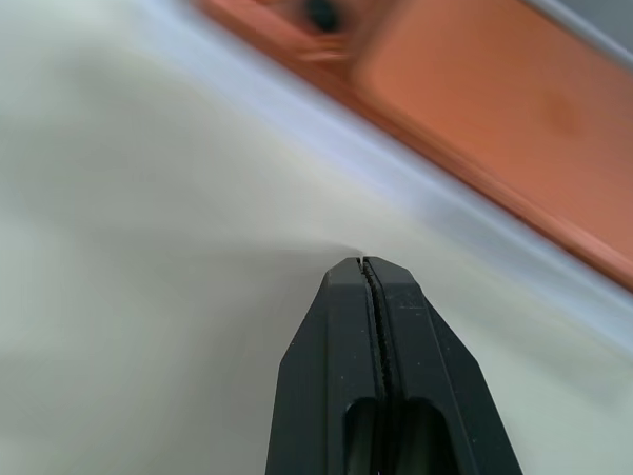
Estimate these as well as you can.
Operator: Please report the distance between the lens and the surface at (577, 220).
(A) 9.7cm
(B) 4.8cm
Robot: A
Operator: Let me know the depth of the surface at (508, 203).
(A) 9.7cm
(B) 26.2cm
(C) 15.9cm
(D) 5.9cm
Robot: A
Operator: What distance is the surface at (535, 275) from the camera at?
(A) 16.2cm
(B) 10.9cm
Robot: B
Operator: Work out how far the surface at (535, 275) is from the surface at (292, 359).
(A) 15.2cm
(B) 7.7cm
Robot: B
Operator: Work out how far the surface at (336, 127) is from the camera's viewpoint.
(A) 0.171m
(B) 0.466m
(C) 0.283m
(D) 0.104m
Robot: D
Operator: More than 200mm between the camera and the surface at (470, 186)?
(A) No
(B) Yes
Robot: A
